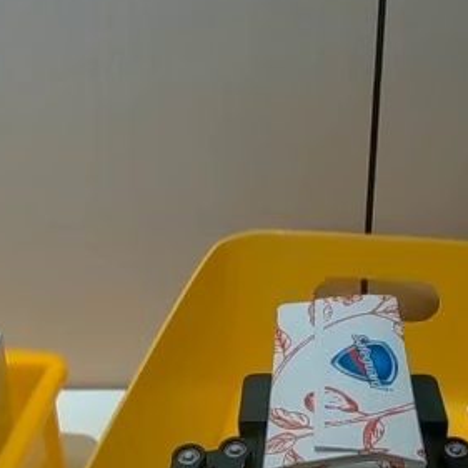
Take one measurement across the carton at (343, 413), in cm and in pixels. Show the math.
True size: about 3.4 cm
Endpoints: (268, 416), (415, 411)
Apparent size = sqrt((415 - 268)^2 + (416 - 411)^2) = 147 px
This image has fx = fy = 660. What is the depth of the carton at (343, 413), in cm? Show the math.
Distance = focal length * true size / apparent size = 660 * 3.4 / 147 = 15.3 cm
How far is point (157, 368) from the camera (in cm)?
29.6
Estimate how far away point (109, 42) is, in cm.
35.7
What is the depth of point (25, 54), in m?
0.359
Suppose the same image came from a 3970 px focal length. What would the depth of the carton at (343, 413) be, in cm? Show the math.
Distance = focal length * true size / apparent size = 3970 * 3.4 / 147 = 91.8 cm
